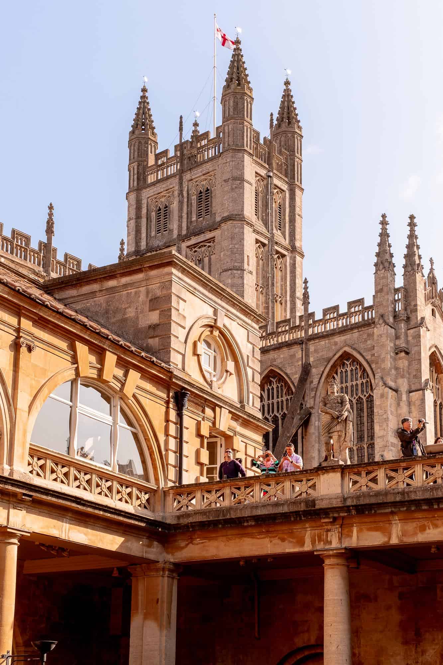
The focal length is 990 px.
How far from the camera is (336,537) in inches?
797

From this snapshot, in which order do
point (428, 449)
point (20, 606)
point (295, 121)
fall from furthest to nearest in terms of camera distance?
point (295, 121), point (20, 606), point (428, 449)

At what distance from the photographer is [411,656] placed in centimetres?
2302

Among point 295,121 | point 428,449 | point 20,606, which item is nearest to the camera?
point 428,449

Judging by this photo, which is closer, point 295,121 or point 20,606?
point 20,606

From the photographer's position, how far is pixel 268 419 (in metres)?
50.4

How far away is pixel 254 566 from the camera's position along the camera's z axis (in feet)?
80.2

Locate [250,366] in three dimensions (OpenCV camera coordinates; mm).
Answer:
(830, 976, 28203)

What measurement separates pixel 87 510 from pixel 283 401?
30.5 metres

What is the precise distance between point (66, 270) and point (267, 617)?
75.4ft

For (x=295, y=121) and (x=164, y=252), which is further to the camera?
(x=295, y=121)

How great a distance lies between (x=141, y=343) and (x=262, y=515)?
6.37m

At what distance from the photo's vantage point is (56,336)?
21016mm

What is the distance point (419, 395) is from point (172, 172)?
110 feet

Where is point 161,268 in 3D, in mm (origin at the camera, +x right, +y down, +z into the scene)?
(-1559, -1640, 25609)

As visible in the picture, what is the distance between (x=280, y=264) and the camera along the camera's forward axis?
229 feet

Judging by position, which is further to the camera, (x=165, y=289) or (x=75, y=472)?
(x=165, y=289)

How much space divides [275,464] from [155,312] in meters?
5.13

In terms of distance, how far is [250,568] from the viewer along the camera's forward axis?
24.8 meters

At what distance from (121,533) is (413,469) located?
21.2 ft

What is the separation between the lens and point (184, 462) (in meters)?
24.4

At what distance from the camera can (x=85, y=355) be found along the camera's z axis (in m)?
21.7

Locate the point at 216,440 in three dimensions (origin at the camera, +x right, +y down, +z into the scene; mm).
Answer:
(-124, 2873, 26547)
